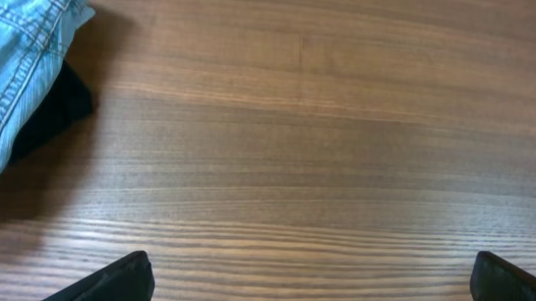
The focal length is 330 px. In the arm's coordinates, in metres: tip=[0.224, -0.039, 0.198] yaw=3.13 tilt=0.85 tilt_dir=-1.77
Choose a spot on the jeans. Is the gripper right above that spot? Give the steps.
Jeans: at (40, 11)
Going straight down, the gripper lands at: (262, 275)
Gap right in the picture: about -0.191 m
Gap up in the picture: about 0.192 m
Picture right, in the arm's axes = (cos(yaw), sin(yaw)) = (cos(3.13), sin(3.13)) = (-1.000, 0.012)
Picture up, in the arm's axes = (-sin(yaw), cos(yaw)) = (-0.012, -1.000)
Move = gap right * picture right + gap up * picture up = -0.191 * (-1.000, 0.012) + 0.192 * (-0.012, -1.000) = (0.189, -0.194) m
Goal = tip + move = (0.224, -0.039) + (0.189, -0.194) = (0.413, -0.233) m
Distance to move = sqrt(0.189^2 + (-0.194)^2) = 0.271 m
Lined up (within 0.02 m)? 0.271 >= 0.02, so no
